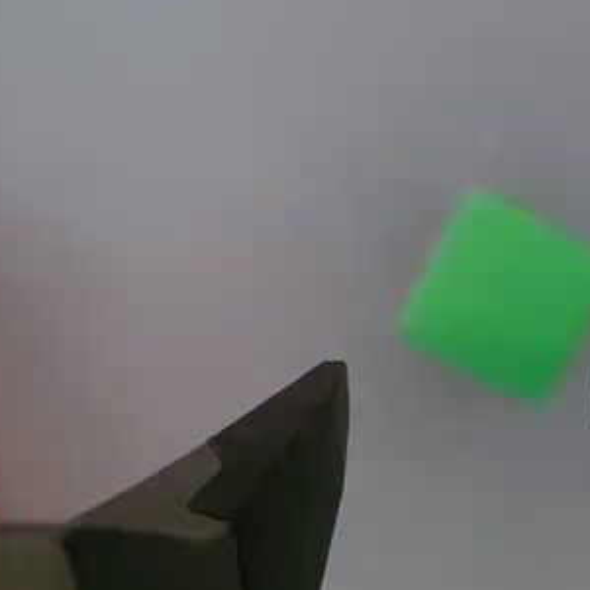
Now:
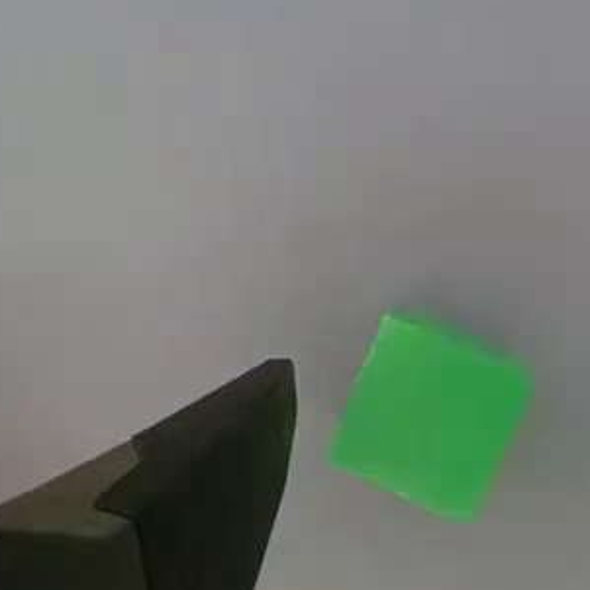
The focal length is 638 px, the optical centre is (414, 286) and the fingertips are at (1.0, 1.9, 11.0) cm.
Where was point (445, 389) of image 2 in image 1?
[520, 273]
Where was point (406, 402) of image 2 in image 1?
[481, 284]
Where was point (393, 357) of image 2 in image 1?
[470, 239]
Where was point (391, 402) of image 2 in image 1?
[465, 283]
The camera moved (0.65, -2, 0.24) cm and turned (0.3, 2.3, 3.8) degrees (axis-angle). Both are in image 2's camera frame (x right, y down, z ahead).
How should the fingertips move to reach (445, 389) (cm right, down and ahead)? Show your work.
In image 1: (520, 273)
Lens distortion: small
With the camera's turn undone = (520, 273) rotated by (-0.3, -2.3, -3.8) degrees = (493, 270)
Shift in y = 270 − 389 = -119 px
Pixels from centre = 270 − 286 = -16 px
Depth = (focal length × move down − pixels from centre × move ahead) / shift = (638 × (-2) − (-16) × 0.24) / (-119) = (-1276 − (-3.84)) / (-119) = -1272.16 / (-119) = 10.7 cm
Right of the camera = (x − centre x) × depth / focal length = (445 − 414) × 10.7 / 638 = 0.5 cm
Down from the camera = (y − centre y) × depth / focal length = (389 − 286) × 10.7 / 638 = 1.7 cm
Offset = (right, down, depth) − fingertips = (0.5, 1.7, 10.7) − (1.0, 1.9, 11.0) = (-0.5, -0.2, -0.3) cm
Between the fingers? yes
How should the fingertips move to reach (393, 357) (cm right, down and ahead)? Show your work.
In image 1: (470, 239)
Lens distortion: small
With the camera's turn undone = (470, 239) rotated by (-0.3, -2.3, -3.8) degrees = (441, 240)
Shift in y = 240 − 357 = -117 px
Pixels from centre = 240 − 286 = -46 px
Depth = (focal length × move down − pixels from centre × move ahead) / shift = (638 × (-2) − (-46) × 0.24) / (-117) = (-1276 − (-11.04)) / (-117) = -1264.96 / (-117) = 10.8 cm
Right of the camera = (x − centre x) × depth / focal length = (393 − 414) × 10.8 / 638 = -0.4 cm
Down from the camera = (y − centre y) × depth / focal length = (357 − 286) × 10.8 / 638 = 1.2 cm
Offset = (right, down, depth) − fingertips = (-0.4, 1.2, 10.8) − (1.0, 1.9, 11.0) = (-1.4, -0.7, -0.2) cm
Between the fingers? yes
